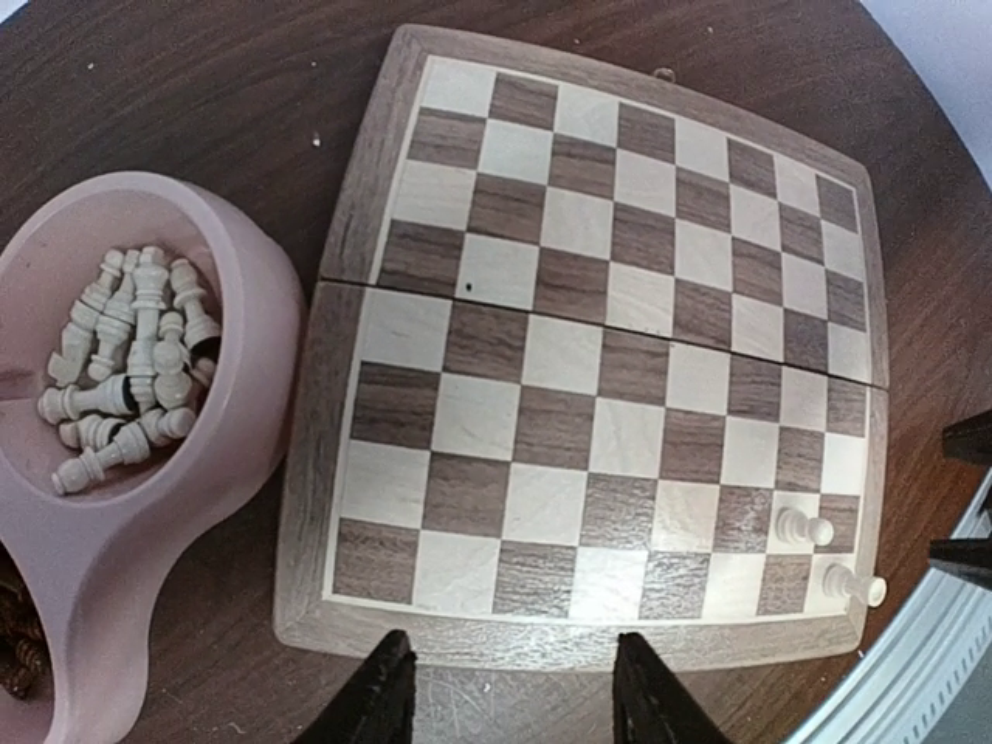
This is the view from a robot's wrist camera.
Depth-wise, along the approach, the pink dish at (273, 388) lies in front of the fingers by 10 cm.
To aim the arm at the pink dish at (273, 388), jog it 9 cm left and 1 cm up.
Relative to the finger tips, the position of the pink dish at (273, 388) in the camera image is higher.
